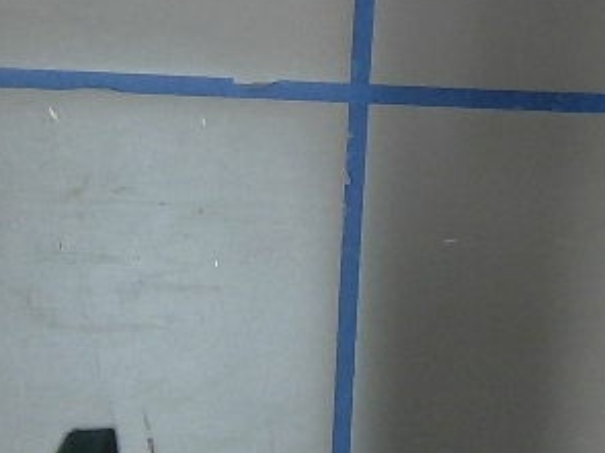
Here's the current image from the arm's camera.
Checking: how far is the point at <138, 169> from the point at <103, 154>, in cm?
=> Straight line: 1.9 centimetres.
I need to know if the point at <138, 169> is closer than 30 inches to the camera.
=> Yes.
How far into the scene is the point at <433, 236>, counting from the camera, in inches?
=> It's 19.2 inches away.
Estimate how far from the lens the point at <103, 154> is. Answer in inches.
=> Looks like 19.2 inches.
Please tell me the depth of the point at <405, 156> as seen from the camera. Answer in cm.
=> Estimated at 48.1 centimetres.
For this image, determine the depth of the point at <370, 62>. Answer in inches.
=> Roughly 18.6 inches.
